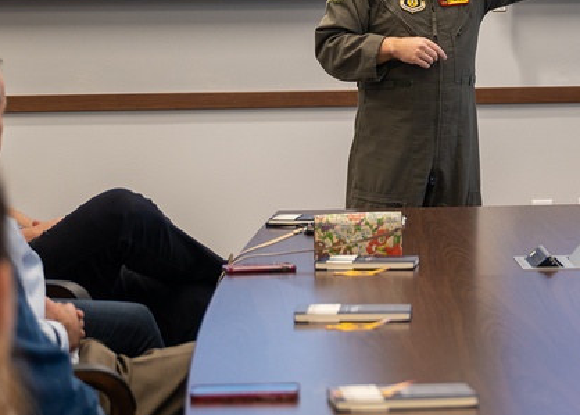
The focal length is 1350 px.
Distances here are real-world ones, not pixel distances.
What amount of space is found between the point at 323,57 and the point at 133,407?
214cm

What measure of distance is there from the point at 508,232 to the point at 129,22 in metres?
2.60

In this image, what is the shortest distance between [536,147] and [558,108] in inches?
7.6

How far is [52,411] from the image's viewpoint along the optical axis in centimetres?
209

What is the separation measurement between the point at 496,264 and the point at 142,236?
1283mm

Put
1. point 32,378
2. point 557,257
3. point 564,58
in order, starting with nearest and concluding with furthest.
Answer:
point 32,378 < point 557,257 < point 564,58

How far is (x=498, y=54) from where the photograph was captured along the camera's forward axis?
5656mm

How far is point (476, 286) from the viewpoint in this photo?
2828 millimetres

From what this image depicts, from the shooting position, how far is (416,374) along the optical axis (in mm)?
2126

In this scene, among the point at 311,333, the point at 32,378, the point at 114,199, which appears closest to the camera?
the point at 32,378

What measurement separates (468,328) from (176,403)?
0.74 metres

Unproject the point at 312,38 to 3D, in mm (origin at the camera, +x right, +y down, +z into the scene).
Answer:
(96, -716, 5709)

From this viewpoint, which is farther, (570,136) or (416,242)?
(570,136)

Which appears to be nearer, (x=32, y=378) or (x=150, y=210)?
(x=32, y=378)

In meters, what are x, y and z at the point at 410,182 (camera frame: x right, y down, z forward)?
(0.40, -0.08, 4.55)

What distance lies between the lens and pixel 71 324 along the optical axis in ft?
9.85

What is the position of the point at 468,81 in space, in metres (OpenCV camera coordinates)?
(0.62, -0.44, 4.64)

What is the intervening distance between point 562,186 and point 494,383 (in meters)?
3.80

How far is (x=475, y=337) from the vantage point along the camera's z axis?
7.72 feet

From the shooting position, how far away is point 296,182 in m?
5.78

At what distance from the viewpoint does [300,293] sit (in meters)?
2.85

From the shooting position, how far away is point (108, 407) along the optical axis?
105 inches
